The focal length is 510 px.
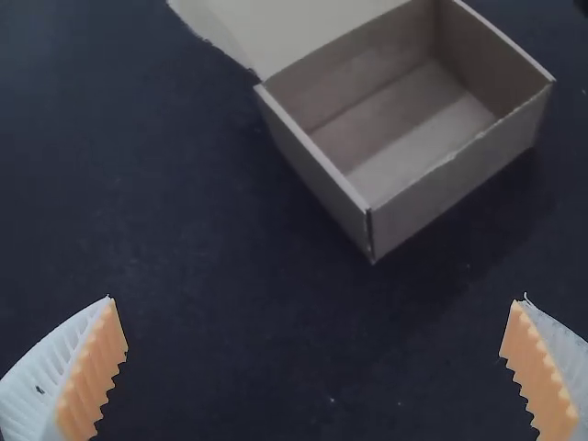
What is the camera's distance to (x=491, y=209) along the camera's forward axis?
36.9 centimetres

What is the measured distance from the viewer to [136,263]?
1.285ft

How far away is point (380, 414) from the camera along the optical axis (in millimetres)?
322

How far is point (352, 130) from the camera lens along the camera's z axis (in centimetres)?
41.3

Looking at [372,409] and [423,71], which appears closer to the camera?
[372,409]

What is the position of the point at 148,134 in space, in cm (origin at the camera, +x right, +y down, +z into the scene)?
(-15.7, -8.8, 44.2)

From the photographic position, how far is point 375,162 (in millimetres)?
398

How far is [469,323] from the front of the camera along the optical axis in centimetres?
33.7

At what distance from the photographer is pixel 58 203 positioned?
42.9 centimetres

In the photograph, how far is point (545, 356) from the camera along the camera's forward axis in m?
0.104

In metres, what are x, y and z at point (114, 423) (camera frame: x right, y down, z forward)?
(-0.159, 0.151, 0.340)

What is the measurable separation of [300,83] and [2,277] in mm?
342

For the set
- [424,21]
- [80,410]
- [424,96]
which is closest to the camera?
[80,410]

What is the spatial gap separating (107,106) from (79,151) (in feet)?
0.184

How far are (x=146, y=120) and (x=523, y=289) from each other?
36.2 cm

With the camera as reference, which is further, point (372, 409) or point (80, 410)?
point (372, 409)

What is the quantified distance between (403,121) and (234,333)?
8.54 inches

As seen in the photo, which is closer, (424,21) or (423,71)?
(424,21)

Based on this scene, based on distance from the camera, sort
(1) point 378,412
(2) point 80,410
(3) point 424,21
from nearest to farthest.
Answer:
(2) point 80,410, (1) point 378,412, (3) point 424,21

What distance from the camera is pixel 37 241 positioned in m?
0.417

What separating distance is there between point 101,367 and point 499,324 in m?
0.288

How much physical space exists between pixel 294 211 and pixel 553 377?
30.5 cm

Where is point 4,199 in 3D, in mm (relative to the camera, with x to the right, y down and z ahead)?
(-337, -32, 445)
